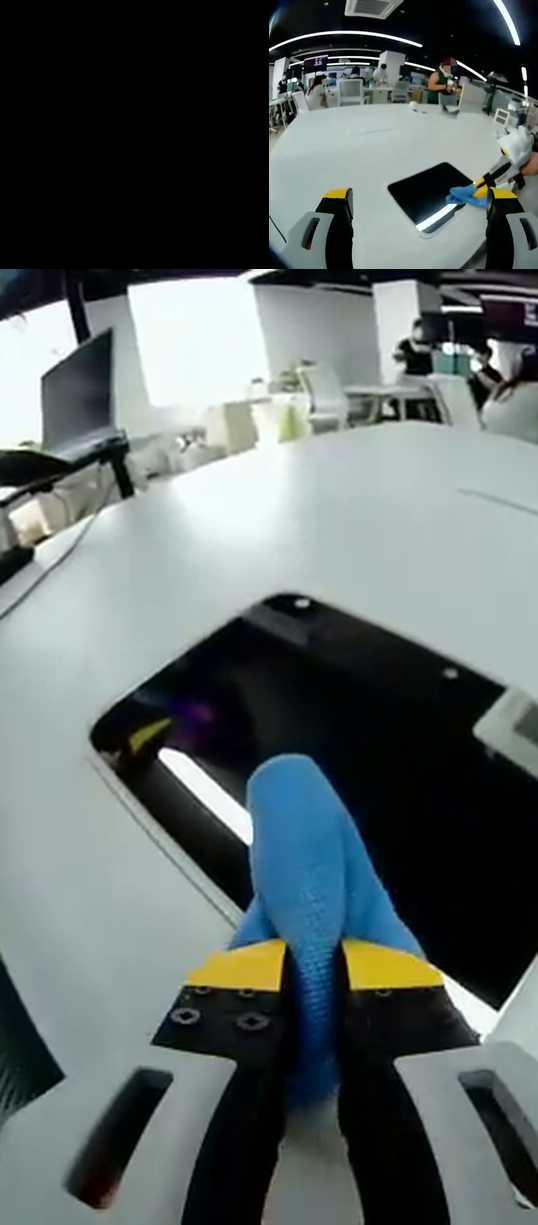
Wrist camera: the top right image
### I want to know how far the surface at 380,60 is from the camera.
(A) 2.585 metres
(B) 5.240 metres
(B)

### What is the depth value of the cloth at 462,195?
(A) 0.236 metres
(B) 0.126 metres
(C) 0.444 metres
(A)

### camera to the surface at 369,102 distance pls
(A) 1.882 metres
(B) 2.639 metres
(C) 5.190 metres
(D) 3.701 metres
(B)

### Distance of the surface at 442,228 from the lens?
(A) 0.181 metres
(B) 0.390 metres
(A)

